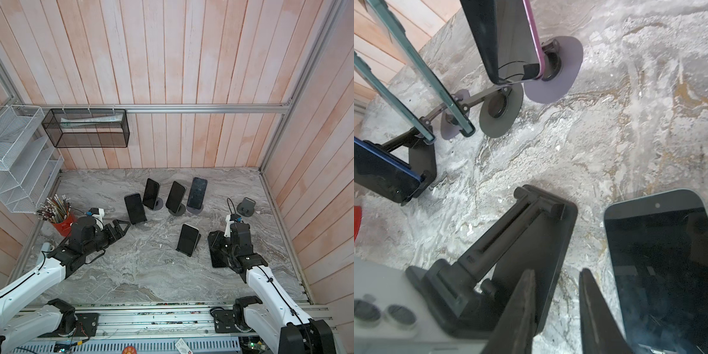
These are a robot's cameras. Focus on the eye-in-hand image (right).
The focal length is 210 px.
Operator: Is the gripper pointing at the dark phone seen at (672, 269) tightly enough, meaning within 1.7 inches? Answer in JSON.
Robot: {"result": false}
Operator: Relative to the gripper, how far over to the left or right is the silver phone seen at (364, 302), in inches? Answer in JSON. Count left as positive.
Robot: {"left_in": 3.6}
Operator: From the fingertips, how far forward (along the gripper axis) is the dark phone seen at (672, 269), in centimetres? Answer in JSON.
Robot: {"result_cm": 3.3}
